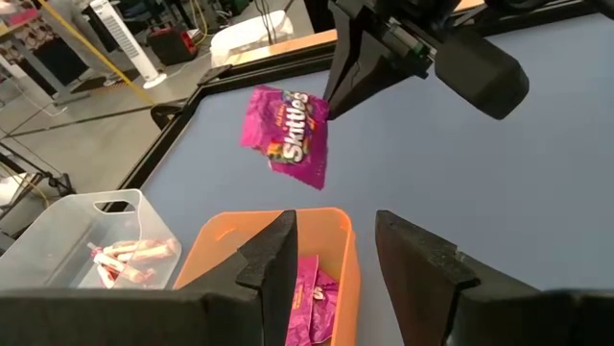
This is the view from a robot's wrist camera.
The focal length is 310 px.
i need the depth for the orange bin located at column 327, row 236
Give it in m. 0.24 metres
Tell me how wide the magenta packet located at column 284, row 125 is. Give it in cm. 6 centimetres
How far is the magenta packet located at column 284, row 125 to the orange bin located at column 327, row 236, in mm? 93 millimetres
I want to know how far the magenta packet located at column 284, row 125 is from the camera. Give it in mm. 217 millimetres
